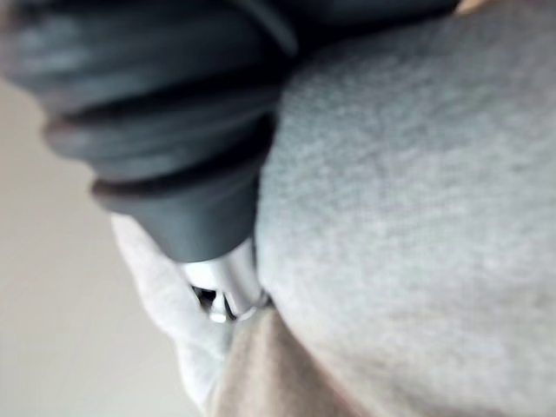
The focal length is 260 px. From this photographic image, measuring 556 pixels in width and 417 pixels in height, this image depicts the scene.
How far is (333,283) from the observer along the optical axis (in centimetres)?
6.2

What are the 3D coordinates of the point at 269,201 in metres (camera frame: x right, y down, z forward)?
(0.000, -0.004, 0.065)

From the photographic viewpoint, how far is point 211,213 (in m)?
0.061

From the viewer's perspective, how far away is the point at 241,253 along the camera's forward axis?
0.236ft

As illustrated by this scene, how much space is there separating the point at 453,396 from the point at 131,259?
0.321 feet

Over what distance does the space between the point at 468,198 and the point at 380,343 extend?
1.47 inches

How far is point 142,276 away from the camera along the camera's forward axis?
3.52 inches

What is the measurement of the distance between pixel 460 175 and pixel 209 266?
62 mm

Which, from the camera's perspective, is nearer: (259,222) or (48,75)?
(48,75)

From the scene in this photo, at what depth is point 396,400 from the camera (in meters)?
0.065

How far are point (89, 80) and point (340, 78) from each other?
4.8cm

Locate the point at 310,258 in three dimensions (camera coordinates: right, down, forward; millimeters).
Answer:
(10, 10, 63)

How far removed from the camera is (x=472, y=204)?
5.2 centimetres

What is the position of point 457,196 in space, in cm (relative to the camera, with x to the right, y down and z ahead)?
(3.8, -0.4, 5.3)

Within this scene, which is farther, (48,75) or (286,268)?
(286,268)

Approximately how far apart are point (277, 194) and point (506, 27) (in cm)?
5.2

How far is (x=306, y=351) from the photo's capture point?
7.6 centimetres

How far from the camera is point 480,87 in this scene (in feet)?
0.158

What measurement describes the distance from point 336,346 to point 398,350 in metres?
0.015

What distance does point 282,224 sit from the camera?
2.53 inches
